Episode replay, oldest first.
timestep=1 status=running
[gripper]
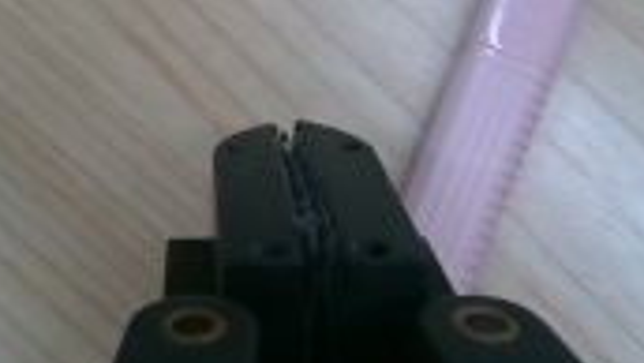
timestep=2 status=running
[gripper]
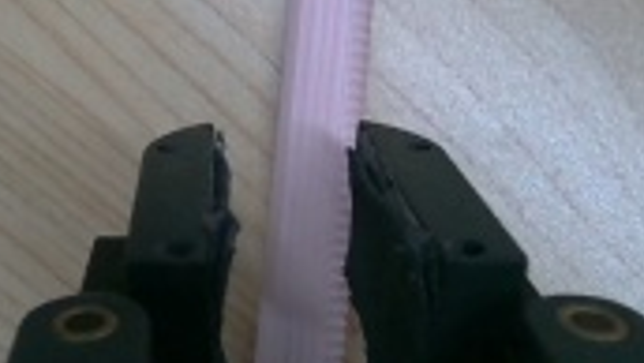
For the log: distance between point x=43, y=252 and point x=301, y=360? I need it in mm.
About 49 mm.

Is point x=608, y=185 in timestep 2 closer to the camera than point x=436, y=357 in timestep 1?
Nope.

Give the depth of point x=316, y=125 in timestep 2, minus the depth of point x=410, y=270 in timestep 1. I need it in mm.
37 mm.

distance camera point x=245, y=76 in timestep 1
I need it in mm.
About 117 mm.

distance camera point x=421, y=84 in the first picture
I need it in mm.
About 116 mm.

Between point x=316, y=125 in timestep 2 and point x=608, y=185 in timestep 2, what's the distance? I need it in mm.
About 47 mm.

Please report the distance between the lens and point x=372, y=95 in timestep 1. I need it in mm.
About 117 mm.

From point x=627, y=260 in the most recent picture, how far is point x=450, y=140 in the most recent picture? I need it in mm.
About 31 mm.

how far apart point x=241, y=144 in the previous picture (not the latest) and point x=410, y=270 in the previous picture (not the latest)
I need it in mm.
About 41 mm.

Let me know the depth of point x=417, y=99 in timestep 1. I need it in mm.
About 116 mm.

